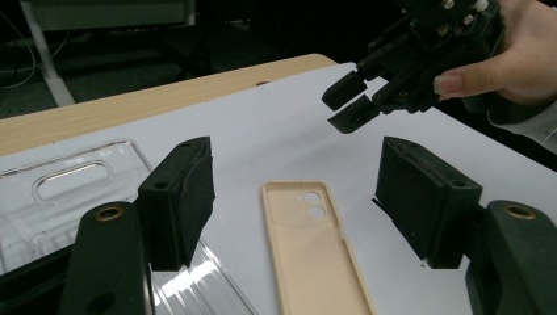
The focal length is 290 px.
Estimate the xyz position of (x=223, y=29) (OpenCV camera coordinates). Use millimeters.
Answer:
(-225, -544, 1207)

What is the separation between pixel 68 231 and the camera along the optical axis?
0.24m

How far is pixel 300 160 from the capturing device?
37.6 centimetres

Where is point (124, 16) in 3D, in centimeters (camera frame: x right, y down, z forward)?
(-79.4, -73.3, 146.6)

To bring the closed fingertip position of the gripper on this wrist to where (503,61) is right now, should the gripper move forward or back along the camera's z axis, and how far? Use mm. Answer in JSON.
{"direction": "forward", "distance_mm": 77}

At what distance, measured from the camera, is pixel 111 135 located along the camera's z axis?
1.119ft

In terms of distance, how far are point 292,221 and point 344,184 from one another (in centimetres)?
9.6

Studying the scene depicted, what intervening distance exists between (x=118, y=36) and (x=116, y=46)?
15.2 centimetres

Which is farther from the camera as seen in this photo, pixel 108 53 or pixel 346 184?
pixel 108 53

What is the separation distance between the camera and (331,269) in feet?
0.88

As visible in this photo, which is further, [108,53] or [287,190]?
[108,53]

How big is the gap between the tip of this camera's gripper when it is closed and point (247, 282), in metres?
0.17

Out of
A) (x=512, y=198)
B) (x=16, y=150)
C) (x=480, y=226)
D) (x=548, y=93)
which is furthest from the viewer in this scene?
(x=512, y=198)

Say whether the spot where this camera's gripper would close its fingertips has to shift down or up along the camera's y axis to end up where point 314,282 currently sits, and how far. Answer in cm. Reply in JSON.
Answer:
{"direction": "down", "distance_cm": 10.7}

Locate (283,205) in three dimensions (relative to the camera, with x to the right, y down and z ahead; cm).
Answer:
(0.7, 5.3, 31.5)

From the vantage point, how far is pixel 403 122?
507mm

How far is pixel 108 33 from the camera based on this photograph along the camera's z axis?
1.85m

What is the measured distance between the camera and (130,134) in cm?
34.8

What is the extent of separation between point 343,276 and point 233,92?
35.7 centimetres

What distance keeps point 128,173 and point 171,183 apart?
0.869 ft

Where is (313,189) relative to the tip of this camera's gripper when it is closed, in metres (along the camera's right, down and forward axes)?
(0.033, 0.032, 0.229)

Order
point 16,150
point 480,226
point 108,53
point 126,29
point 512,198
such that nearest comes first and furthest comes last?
point 480,226 → point 16,150 → point 512,198 → point 108,53 → point 126,29

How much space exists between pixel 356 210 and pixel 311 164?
8.3 cm

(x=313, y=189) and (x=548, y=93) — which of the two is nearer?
(x=548, y=93)

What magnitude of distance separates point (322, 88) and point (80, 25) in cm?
141.9

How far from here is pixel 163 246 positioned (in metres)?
0.07

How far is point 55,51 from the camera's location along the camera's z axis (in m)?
1.46
